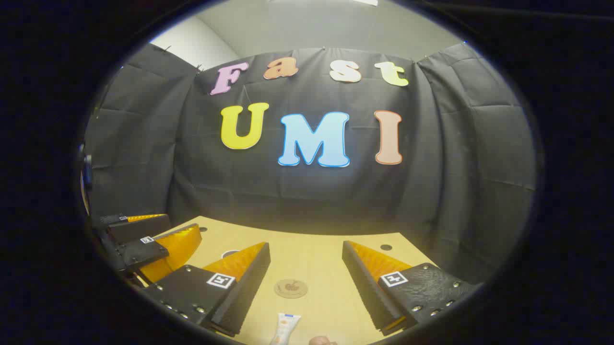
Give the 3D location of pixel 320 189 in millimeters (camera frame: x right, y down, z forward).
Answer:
(63, 74, 767)

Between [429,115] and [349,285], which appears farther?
[429,115]

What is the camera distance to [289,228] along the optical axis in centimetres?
80.5

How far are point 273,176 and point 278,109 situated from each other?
0.43 metres

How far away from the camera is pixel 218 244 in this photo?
489 millimetres

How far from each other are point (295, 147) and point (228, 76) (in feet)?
2.80

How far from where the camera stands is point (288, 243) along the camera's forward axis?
1.912 ft

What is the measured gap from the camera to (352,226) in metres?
0.74

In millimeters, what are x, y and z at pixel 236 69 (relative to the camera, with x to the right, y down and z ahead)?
(-537, -923, 785)

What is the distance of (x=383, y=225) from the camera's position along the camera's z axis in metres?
0.72

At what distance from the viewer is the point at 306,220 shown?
78.5cm

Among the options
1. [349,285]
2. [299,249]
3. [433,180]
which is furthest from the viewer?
[433,180]

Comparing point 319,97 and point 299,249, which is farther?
point 319,97

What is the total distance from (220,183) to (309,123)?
65.6 cm

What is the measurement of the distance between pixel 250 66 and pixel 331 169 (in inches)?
40.16

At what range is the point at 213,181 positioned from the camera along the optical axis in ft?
2.75

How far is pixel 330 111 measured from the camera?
0.75 m

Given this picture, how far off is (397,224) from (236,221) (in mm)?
949

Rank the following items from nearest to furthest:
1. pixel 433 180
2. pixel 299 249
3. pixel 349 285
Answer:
pixel 349 285
pixel 299 249
pixel 433 180

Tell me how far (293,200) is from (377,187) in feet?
1.45

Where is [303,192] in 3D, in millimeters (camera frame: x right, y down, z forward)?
(-21, 89, 785)

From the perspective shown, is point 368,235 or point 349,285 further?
point 368,235

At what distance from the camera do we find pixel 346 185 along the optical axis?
74.2 cm
